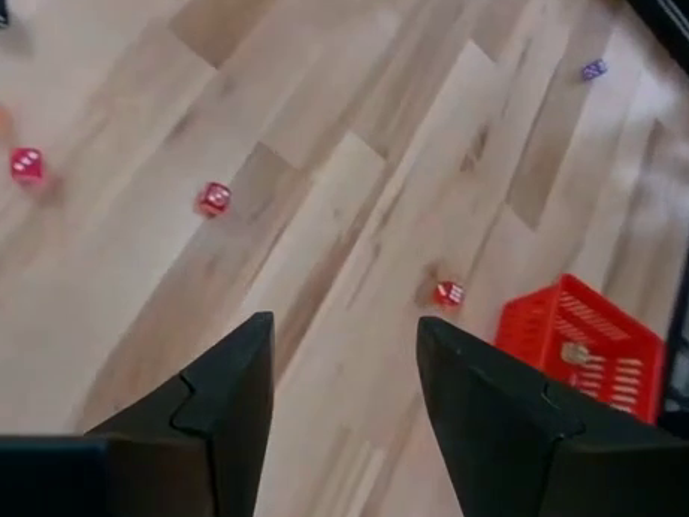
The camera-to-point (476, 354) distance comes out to 3 inches.
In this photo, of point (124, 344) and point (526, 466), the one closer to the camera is point (526, 466).
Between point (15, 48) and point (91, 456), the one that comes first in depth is point (91, 456).
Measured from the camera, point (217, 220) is 11 inches away.
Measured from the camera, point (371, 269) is 13 inches away.
